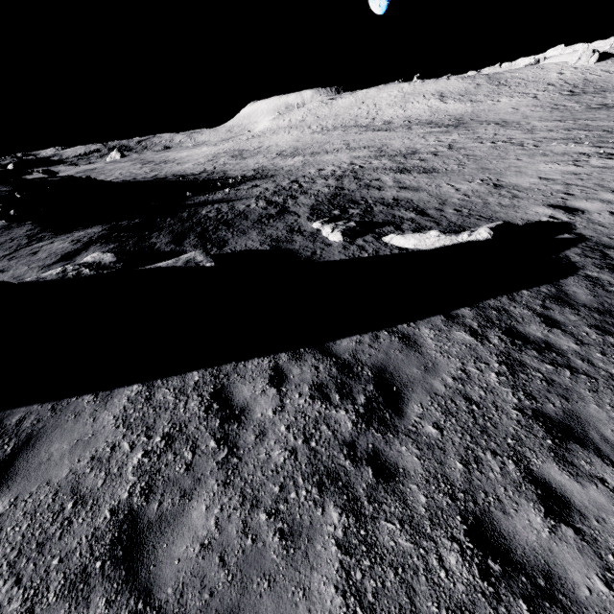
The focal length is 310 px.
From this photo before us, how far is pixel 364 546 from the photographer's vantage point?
11.2 ft

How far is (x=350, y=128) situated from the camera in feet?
169

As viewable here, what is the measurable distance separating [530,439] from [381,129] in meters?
49.6

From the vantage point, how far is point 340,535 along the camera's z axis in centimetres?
350

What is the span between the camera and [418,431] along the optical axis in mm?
4547

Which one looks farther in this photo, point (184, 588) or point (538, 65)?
point (538, 65)

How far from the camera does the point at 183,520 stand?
3727mm

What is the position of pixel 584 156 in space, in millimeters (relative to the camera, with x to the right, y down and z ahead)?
(16963, -9170, 18750)

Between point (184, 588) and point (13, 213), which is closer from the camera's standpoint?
point (184, 588)

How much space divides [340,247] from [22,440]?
937 cm

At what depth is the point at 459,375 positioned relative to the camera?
5.41 meters

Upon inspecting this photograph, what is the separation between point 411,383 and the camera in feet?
17.5

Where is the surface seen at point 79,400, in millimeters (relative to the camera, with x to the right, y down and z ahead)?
(-4030, 1654, 5430)

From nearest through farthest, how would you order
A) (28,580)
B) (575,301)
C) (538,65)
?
(28,580)
(575,301)
(538,65)

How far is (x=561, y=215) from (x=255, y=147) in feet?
190

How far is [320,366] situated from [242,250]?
6907 millimetres

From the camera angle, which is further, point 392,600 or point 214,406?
point 214,406

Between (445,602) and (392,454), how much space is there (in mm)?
1534

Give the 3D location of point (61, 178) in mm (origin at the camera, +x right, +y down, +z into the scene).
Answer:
(-16755, -8754, 20984)

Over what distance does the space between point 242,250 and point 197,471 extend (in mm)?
8362

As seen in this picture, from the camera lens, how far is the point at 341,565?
3271 millimetres

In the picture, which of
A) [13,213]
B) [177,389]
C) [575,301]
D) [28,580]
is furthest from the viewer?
[13,213]

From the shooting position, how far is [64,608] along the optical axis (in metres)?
3.12
